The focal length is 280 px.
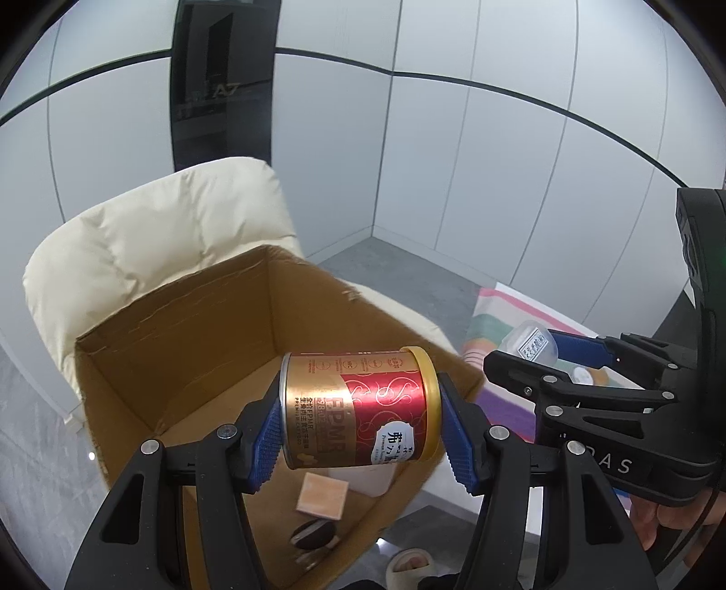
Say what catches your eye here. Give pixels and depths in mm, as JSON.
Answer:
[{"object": "open cardboard box", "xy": [182, 345], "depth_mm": 303}, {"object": "yellow lid", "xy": [431, 405], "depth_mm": 100}]

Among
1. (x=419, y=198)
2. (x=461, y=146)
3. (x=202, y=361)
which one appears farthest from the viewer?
(x=419, y=198)

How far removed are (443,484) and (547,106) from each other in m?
1.38

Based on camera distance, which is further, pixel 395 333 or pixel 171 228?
pixel 171 228

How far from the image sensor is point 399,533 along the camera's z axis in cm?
51.6

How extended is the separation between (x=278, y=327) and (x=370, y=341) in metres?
0.19

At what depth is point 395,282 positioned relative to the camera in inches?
55.21

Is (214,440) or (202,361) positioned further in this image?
(202,361)

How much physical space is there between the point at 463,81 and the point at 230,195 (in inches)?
48.28

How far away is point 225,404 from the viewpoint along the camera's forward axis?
1.243 ft

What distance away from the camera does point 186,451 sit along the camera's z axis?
6.5 cm

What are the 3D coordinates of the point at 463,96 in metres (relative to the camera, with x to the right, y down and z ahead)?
(0.486, -0.991, 0.975)

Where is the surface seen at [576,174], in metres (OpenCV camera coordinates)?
(0.944, -0.580, 0.848)

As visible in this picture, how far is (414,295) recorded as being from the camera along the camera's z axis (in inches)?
52.64

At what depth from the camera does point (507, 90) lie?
32.86 inches

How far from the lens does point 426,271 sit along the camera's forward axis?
4.955ft

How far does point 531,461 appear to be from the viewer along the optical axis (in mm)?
63

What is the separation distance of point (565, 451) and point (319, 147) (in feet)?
4.11
